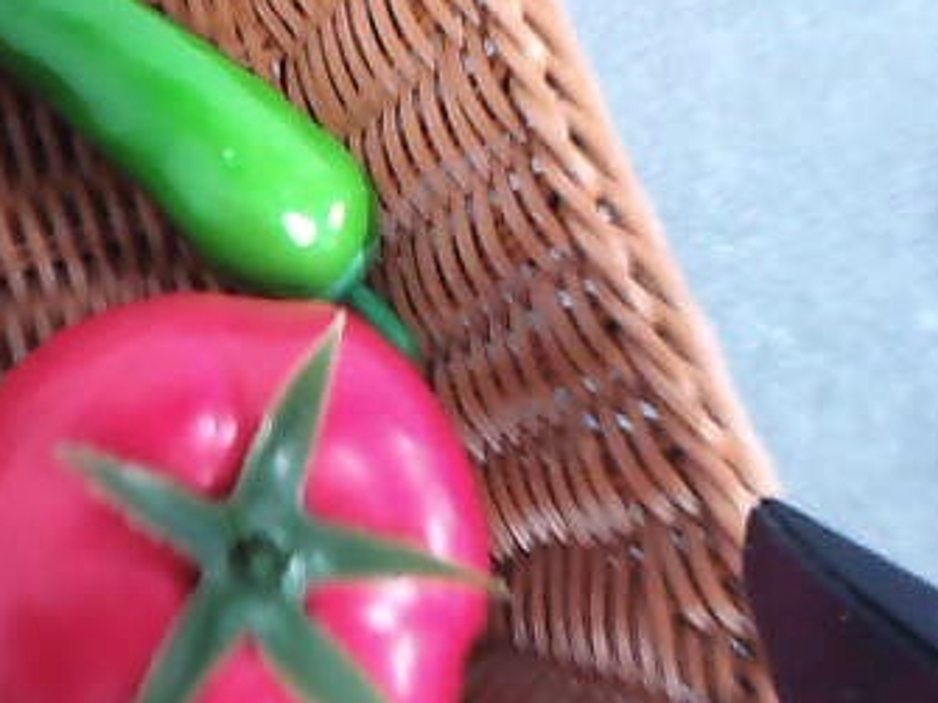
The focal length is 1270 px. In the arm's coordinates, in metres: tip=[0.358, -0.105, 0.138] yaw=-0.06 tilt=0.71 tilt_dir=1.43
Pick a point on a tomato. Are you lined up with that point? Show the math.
Tomato: at (200, 603)
Spot straight below the gripper: (275, 575)
Error right in the picture ≈ -0.009 m
Error up in the picture ≈ -0.003 m
Picture right, in the arm's axes = (cos(yaw), sin(yaw)) = (cos(-0.06), sin(-0.06)) = (0.998, -0.060)
Picture up, in the arm's axes = (-sin(yaw), cos(yaw)) = (0.060, 0.998)
Move = error right × picture right + error up × picture up = -0.009 × (0.998, -0.060) + (-0.003) × (0.060, 0.998) = (-0.009, -0.002) m
New position = tip + move = (0.358, -0.105) + (-0.009, -0.002) = (0.349, -0.107) m
Length of the move = √((-0.009)² + (-0.002)²) = 0.009 m
Lined up (within 0.02 m)? 0.009 < 0.02, so yes
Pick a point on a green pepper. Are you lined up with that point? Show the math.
Green pepper: at (71, 40)
Spot straight below the gripper: (275, 575)
Error right in the picture ≈ -0.031 m
Error up in the picture ≈ 0.090 m
Picture right, in the arm's axes = (cos(yaw), sin(yaw)) = (cos(-0.06), sin(-0.06)) = (0.998, -0.060)
Picture up, in the arm's axes = (-sin(yaw), cos(yaw)) = (0.060, 0.998)
Move = error right × picture right + error up × picture up = -0.031 × (0.998, -0.060) + 0.090 × (0.060, 0.998) = (-0.026, 0.092) m
New position = tip + move = (0.358, -0.105) + (-0.026, 0.092) = (0.332, -0.013) m
Length of the move = √((-0.026)² + 0.092²) = 0.096 m
Lined up (within 0.02 m)? 0.096 ≥ 0.02, so no
